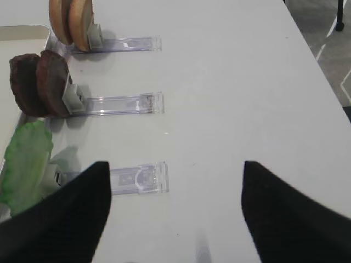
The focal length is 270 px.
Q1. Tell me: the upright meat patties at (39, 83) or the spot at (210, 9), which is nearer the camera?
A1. The upright meat patties at (39, 83) is closer.

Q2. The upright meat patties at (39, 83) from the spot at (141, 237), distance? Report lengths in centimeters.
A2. roughly 21.8 cm

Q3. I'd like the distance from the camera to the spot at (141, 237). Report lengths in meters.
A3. About 0.301 m from the camera.

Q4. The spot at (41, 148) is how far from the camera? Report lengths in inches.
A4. It's 11.9 in away.

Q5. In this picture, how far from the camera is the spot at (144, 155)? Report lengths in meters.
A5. That's 0.362 m.

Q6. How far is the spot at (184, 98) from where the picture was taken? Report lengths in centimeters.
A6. It's 42.2 cm away.

